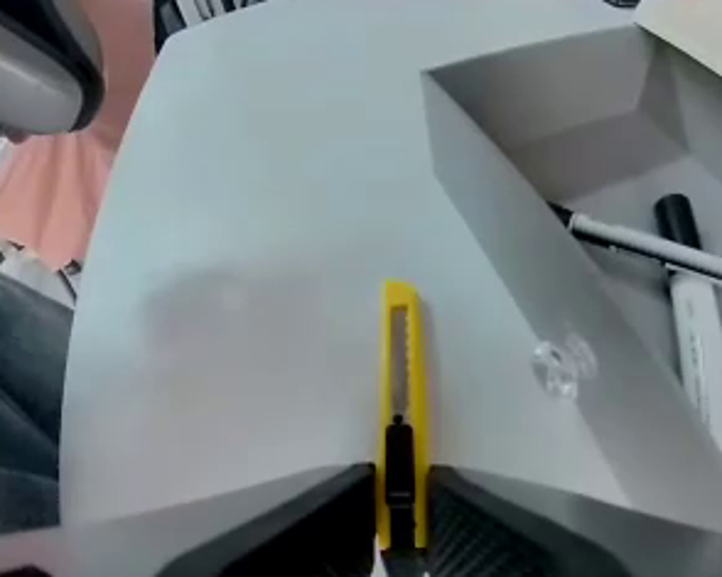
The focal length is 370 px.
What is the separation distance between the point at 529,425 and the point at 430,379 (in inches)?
1.50

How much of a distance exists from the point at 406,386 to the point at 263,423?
0.179 feet

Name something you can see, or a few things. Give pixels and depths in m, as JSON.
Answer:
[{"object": "black marker", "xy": [681, 263], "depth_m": 0.101}, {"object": "white table", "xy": [234, 187], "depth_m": 0.210}, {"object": "yellow utility knife", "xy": [399, 384], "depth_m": 0.126}, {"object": "white pen", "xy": [701, 369], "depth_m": 0.090}]

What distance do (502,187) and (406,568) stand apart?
5.08 inches

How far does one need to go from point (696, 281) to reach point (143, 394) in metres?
0.225

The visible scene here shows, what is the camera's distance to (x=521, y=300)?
5.12 inches

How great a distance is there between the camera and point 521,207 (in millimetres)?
100

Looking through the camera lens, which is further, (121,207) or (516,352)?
(121,207)

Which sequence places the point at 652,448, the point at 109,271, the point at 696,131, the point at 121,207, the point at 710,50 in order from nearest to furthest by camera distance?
the point at 652,448 < the point at 710,50 < the point at 696,131 < the point at 109,271 < the point at 121,207

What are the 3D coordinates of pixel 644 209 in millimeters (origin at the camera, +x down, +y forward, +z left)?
(-37, 140, -130)

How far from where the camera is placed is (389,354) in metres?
0.129

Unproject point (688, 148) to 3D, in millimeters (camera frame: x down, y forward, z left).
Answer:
(-76, 146, -173)

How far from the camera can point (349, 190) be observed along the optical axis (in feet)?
0.624

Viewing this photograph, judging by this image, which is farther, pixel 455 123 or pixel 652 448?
pixel 455 123

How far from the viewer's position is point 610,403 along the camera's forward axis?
8.7 centimetres

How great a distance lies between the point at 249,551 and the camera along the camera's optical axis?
59mm

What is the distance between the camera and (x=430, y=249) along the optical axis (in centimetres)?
16.0

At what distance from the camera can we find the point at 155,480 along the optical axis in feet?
0.422
